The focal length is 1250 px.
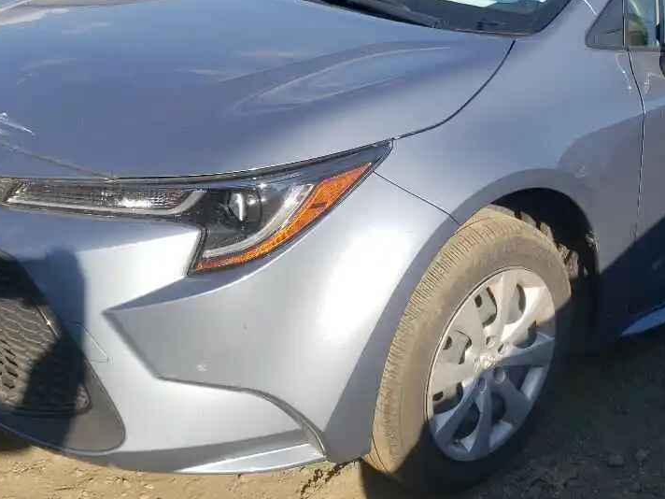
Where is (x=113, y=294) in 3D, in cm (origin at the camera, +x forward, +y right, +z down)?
(266, -46, 9)

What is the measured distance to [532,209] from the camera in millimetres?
3245

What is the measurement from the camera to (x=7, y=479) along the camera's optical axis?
3273 mm

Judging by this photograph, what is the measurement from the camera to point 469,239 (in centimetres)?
299

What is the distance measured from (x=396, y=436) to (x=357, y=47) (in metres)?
0.99

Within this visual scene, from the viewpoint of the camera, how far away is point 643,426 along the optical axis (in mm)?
3701

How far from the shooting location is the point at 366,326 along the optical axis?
2.79m

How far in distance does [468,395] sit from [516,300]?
278 millimetres

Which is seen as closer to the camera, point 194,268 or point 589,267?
point 194,268

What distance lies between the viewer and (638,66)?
342 centimetres

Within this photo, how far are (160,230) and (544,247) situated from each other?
1.07 meters

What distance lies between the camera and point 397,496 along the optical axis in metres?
3.31

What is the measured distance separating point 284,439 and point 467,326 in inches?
22.2

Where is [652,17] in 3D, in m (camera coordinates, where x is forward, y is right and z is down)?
(3.51, 0.92, -0.67)

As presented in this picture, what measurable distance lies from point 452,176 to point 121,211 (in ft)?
2.52

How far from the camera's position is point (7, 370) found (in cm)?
285

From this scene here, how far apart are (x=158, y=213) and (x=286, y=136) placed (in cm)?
33

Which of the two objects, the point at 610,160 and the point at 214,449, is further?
the point at 610,160

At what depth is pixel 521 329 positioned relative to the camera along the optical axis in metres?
3.26

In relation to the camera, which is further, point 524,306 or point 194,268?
point 524,306

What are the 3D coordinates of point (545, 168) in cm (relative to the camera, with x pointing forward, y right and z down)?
(312, 54, -20)
